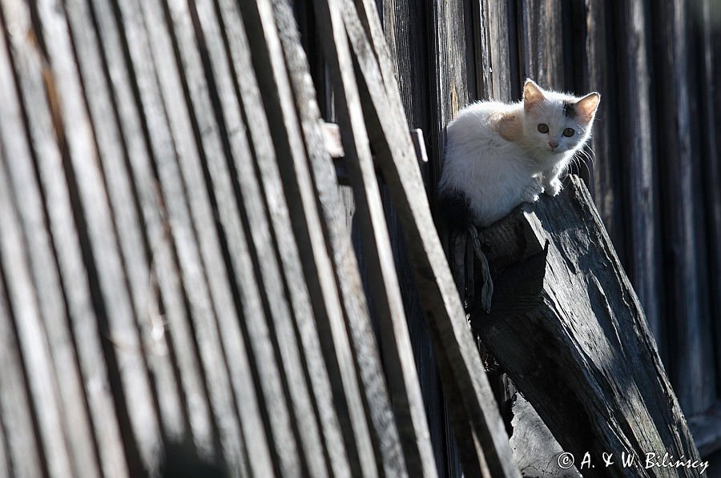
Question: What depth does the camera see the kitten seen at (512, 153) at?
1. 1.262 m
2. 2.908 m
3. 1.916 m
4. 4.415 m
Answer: 1

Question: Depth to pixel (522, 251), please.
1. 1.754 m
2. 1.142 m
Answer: 2

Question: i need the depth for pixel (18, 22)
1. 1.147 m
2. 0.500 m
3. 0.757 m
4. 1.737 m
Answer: 3

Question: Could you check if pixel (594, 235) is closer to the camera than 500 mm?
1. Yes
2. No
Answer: 2

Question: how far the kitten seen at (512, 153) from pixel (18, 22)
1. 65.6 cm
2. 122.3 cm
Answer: 1

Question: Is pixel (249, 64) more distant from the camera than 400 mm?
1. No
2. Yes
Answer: 2

